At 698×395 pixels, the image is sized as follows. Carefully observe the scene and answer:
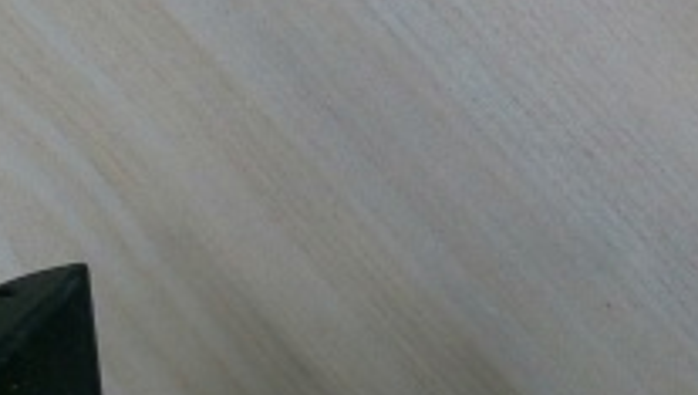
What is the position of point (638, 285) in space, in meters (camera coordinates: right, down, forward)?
(0.054, 0.016, 0.135)

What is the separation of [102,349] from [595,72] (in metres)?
0.103

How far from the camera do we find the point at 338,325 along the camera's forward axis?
0.130 m

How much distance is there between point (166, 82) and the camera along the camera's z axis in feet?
0.436

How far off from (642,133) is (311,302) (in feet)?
0.229

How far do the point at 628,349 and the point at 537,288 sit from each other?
21mm

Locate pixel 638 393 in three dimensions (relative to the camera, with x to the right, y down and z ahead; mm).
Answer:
(54, 36, 133)

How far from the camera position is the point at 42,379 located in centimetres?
7.5

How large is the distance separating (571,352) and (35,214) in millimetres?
99

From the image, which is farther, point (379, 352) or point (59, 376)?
point (379, 352)

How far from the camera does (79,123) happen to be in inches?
5.14

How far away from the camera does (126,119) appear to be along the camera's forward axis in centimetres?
13.1

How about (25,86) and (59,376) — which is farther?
(25,86)

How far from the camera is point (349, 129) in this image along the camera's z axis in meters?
0.135

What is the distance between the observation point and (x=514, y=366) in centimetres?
13.1

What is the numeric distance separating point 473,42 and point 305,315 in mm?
59

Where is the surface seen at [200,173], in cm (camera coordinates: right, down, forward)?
(-2.6, -0.4, 13.1)

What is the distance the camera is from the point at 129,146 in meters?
0.131

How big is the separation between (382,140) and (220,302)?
4.1 centimetres

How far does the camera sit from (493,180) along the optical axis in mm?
136

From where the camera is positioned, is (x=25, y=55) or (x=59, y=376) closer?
(x=59, y=376)
